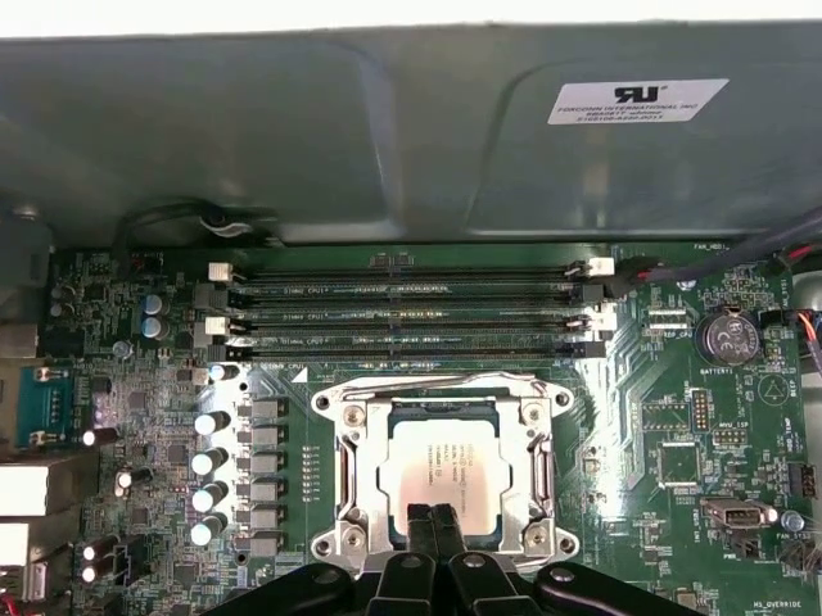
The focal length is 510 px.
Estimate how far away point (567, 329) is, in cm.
19.9
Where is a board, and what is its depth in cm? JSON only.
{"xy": [665, 430], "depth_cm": 19.8}
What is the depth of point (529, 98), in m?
0.099
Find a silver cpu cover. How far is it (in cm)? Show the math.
Pixel: (469, 449)
Endpoints: (335, 472), (552, 467)
Apparent size = sqrt((552 - 335)**2 + (472 - 467)**2) = 217 px
Actual size ~ 8.2 cm
Distance from the camera = focal length * actual size / apparent size = 510 * 8.2 / 217 = 19.3 cm
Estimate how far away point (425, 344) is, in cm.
20.1
